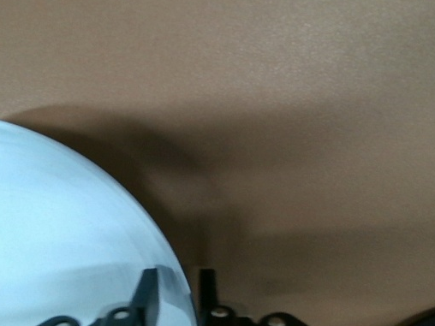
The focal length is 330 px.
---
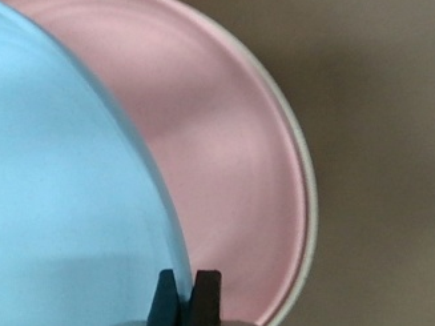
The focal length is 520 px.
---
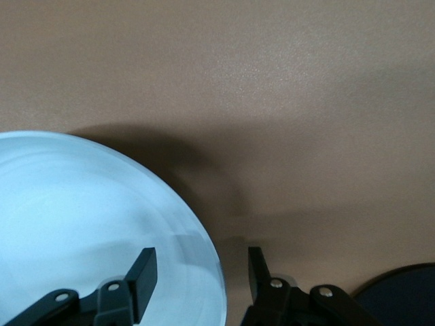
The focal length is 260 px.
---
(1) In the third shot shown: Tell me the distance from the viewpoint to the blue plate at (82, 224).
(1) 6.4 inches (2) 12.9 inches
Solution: 1
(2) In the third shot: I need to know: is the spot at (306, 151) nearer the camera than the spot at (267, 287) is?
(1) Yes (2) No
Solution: 2
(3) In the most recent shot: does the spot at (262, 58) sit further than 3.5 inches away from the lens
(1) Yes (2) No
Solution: 1
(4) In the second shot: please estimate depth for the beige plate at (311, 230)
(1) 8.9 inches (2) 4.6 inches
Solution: 1
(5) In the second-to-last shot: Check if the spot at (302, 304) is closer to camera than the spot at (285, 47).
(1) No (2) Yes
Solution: 1
